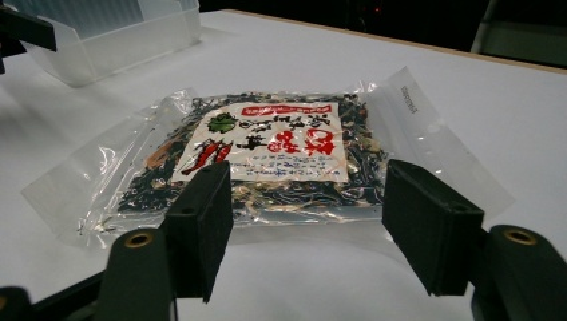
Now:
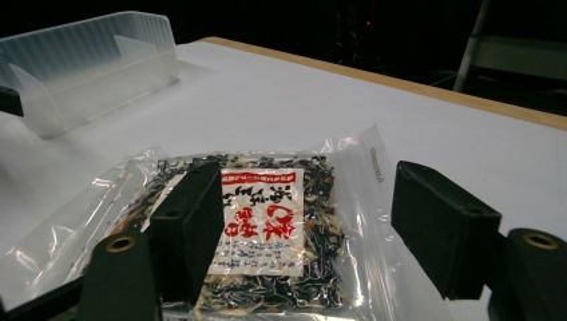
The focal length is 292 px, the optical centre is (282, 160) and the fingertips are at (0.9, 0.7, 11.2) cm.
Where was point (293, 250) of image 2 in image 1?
[336, 163]
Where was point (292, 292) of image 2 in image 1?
[339, 193]
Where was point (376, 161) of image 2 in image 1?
[408, 96]
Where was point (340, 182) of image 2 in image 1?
[374, 113]
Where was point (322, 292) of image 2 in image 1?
[368, 193]
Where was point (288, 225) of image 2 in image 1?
[328, 144]
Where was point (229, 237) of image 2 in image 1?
[273, 153]
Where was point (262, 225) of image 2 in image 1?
[303, 144]
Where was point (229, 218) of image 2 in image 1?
[270, 139]
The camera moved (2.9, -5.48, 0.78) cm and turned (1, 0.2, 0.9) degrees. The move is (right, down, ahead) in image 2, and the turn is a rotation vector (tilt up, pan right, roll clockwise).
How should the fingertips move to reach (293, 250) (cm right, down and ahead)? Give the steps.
In image 1: (336, 163)
Lens distortion: small
Corrected for the turn = (336, 163) rotated by (-1, -0.2, -0.9) degrees = (335, 167)
Disparity in y = 167 − 250 = -83 px
Pixels from centre = 167 − 160 = 7 px
Depth = (focal length × move down − pixels from centre × move ahead) / disparity = (292 × (-5.48) − 7 × 0.78) / (-83) = (-1600.16 − 5.46) / (-83) = -1605.62 / (-83) = 19.3 cm
Right of the camera = (x − centre x) × depth / focal length = (293 − 282) × 19.3 / 292 = 0.7 cm
Down from the camera = (y − centre y) × depth / focal length = (250 − 160) × 19.3 / 292 = 5.9 cm
Offset = (right, down, depth) − fingertips = (0.7, 5.9, 19.3) − (0.9, 0.7, 11.2) = (-0.2, 5.2, 8.1) cm
Between the fingers? no
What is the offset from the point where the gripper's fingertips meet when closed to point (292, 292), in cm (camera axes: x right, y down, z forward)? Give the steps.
In image 1: (339, 193)
Lens distortion: small
Corrected for the turn = (339, 193) rotated by (-1, -0.2, -0.9) degrees = (339, 197)
Disparity in y = 197 − 292 = -95 px
Pixels from centre = 197 − 160 = 37 px
Depth = (focal length × move down − pixels from centre × move ahead) / disparity = (292 × (-5.48) − 37 × 0.78) / (-95) = (-1600.16 − 28.86) / (-95) = -1629.02 / (-95) = 17.1 cm
Right of the camera = (x − centre x) × depth / focal length = (292 − 282) × 17.1 / 292 = 0.6 cm
Down from the camera = (y − centre y) × depth / focal length = (292 − 160) × 17.1 / 292 = 7.7 cm
Offset = (right, down, depth) − fingertips = (0.6, 7.7, 17.1) − (0.9, 0.7, 11.2) = (-0.3, 7.0, 5.9) cm
Between the fingers? no
